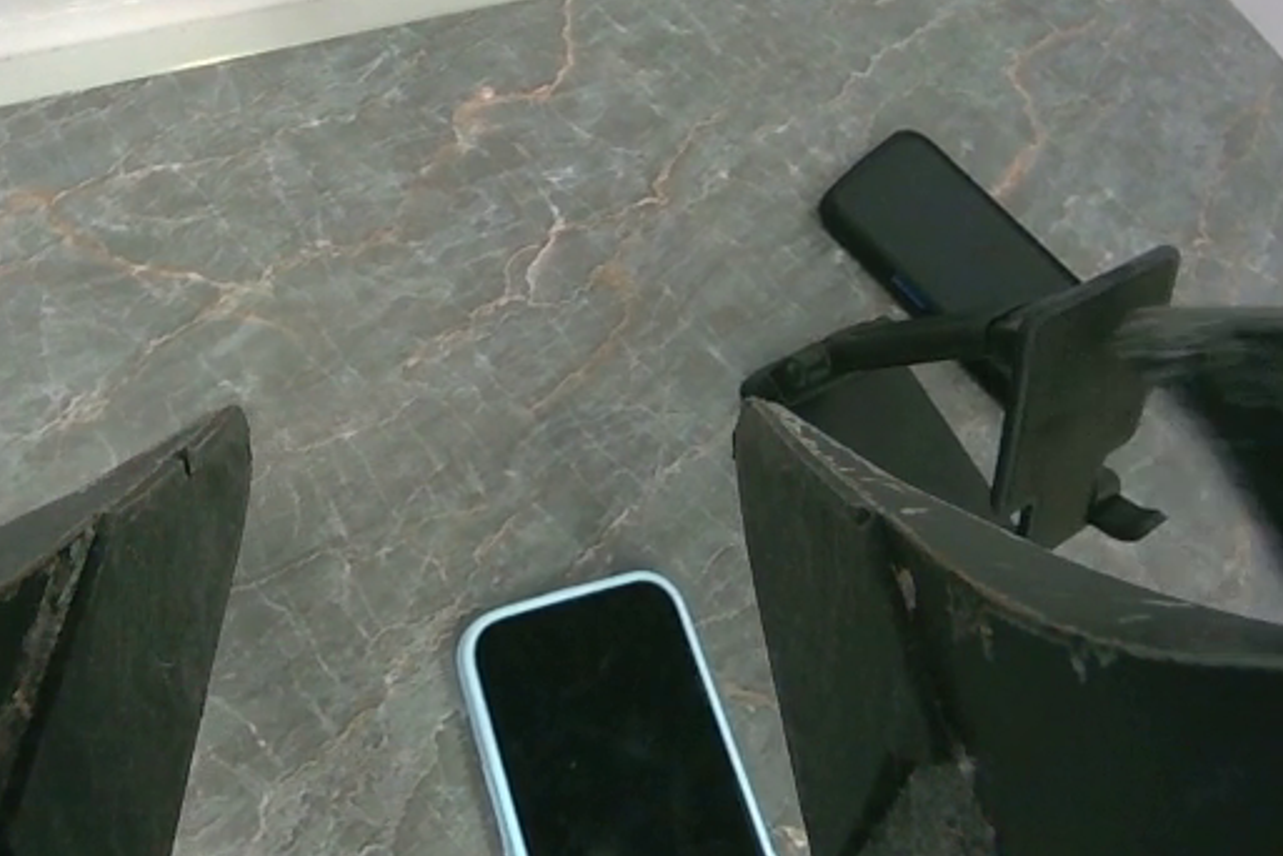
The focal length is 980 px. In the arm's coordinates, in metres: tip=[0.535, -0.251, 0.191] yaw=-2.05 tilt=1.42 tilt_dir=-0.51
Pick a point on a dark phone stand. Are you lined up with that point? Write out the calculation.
Dark phone stand: at (1076, 399)
Where the gripper would land if lowered straight down: (373, 658)
Gap right in the image ≈ 0.183 m
Gap up in the image ≈ 0.058 m
Image right, in the arm's axes = (cos(yaw), sin(yaw)) = (cos(-2.05), sin(-2.05)) = (-0.461, -0.887)
Image up, in the arm's axes = (-sin(yaw), cos(yaw)) = (0.887, -0.461)
Move = gap right · image right + gap up · image up = 0.183 · (-0.461, -0.887) + 0.058 · (0.887, -0.461) = (-0.033, -0.189) m
New position = tip + move = (0.535, -0.251) + (-0.033, -0.189) = (0.502, -0.440) m
Length of the move = √((-0.033)² + (-0.189)²) = 0.192 m
Lined up (within 0.02 m)? 0.192 ≥ 0.02, so no
